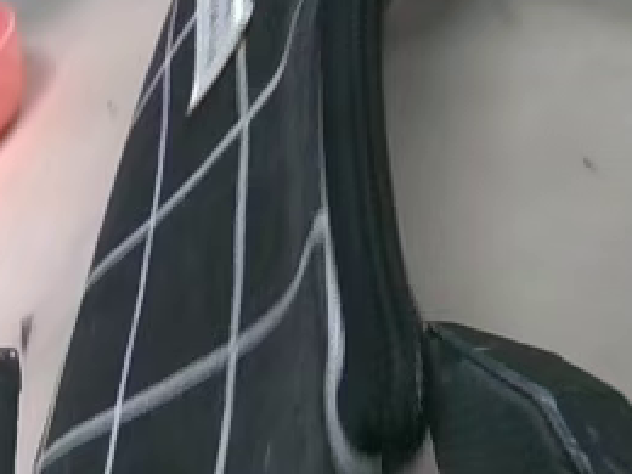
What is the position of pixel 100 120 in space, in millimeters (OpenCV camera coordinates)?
(-78, -43, 346)

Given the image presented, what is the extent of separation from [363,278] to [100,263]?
0.125m

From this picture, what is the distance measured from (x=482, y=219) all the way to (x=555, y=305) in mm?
30

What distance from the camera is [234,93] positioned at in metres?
0.162

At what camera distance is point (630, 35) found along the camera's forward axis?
0.196 metres

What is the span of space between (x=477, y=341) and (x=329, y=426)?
1.7 centimetres

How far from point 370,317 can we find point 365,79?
0.129 ft

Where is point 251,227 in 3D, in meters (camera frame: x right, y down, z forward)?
(-0.009, -0.001, 0.133)

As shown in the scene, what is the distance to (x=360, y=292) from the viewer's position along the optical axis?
100mm

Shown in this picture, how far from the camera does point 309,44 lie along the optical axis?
0.132 metres

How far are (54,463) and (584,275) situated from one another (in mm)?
105

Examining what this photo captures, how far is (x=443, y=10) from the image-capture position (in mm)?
244

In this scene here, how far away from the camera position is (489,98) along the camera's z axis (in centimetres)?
20.8

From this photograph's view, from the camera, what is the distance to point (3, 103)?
39.2 cm

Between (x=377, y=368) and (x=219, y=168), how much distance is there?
0.071 metres

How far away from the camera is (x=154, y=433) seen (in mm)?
149

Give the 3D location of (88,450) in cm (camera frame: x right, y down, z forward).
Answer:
(-4.2, 3.9, 17.2)

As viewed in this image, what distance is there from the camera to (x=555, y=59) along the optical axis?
0.672 ft
